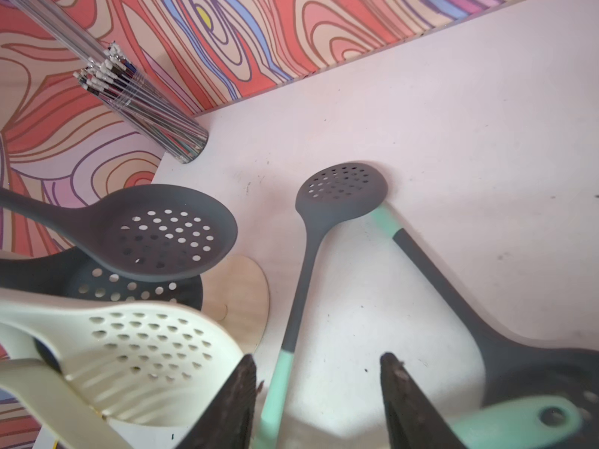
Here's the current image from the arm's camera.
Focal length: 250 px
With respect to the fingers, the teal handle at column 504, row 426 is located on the right.
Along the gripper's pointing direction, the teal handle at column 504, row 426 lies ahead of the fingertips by 2.2 centimeters.
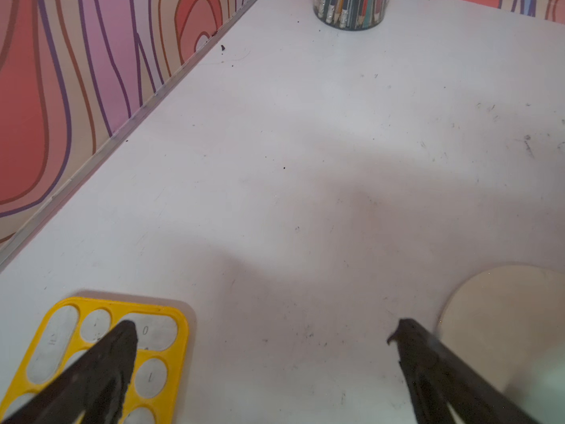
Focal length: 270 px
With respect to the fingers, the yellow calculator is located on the left.
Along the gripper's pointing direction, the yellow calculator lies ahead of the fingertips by 4.1 centimeters.
